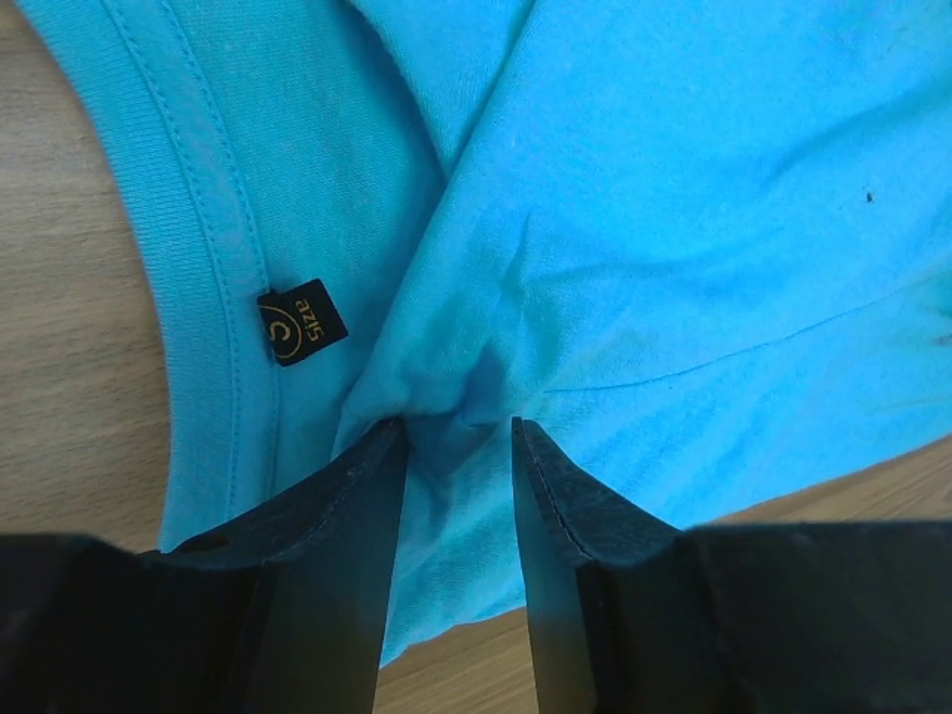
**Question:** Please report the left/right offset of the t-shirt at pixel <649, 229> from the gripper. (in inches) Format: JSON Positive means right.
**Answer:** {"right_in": 2.0}

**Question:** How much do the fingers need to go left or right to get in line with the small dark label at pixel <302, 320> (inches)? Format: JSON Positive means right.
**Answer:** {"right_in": -1.2}

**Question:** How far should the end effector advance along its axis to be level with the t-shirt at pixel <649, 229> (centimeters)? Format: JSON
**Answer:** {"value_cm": 4.2}

